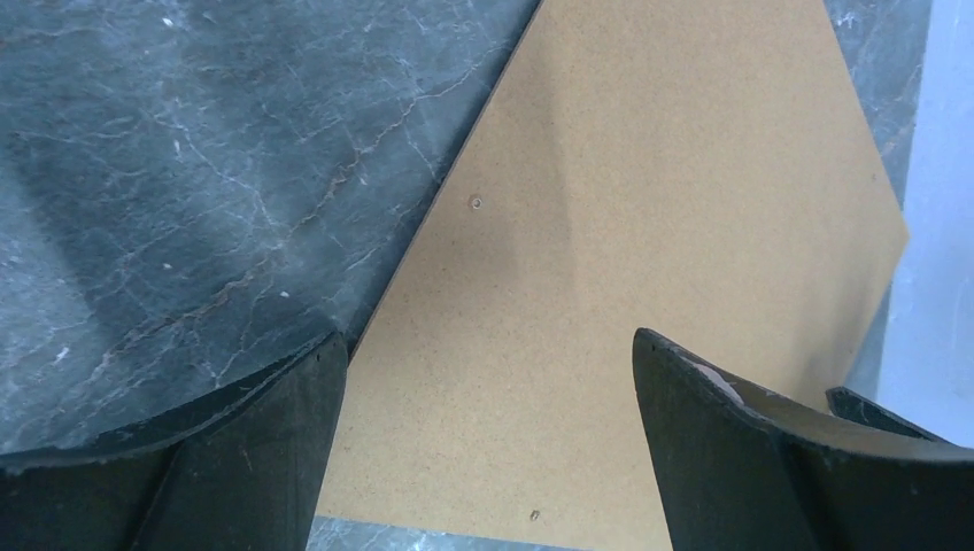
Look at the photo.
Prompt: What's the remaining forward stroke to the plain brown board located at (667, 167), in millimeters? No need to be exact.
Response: Roughly 94 millimeters.

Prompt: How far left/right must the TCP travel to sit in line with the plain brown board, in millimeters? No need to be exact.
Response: Right by 78 millimeters.

